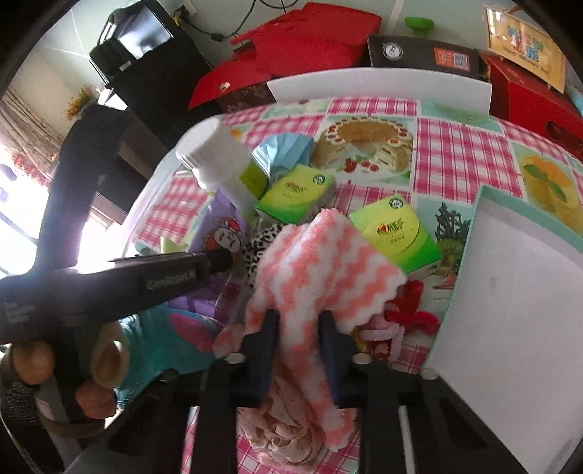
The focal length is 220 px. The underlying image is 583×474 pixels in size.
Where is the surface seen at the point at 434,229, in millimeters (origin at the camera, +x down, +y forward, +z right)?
(-23, 155, 112)

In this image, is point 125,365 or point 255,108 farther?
point 255,108

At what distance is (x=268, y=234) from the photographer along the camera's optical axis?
17.3cm

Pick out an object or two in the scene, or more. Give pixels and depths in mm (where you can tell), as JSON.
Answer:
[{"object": "pink crumpled cloth", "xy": [288, 438], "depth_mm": 96}, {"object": "red-and-pink hair tie", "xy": [408, 314]}, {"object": "blue mask", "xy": [284, 150], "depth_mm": 212}, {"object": "pink-and-white zigzag cloth", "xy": [321, 270], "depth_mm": 113}, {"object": "teal tray", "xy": [517, 277]}]

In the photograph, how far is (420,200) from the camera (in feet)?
0.552

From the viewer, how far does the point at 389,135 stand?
0.209 m

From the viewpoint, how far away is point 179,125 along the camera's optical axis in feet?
1.719

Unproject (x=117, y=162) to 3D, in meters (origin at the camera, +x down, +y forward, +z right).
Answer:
(-0.297, 0.490, -0.561)

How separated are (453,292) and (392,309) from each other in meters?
0.041

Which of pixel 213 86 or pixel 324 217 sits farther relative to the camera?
pixel 213 86

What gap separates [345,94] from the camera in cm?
30.4

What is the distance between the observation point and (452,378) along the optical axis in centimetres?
10.4

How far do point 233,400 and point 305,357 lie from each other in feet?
0.159

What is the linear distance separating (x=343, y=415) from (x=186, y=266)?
11.1 centimetres

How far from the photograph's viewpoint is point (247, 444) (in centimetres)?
13.5

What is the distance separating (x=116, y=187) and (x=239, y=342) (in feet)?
2.273

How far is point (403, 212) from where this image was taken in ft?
0.483

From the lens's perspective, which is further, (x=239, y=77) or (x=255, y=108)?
(x=239, y=77)
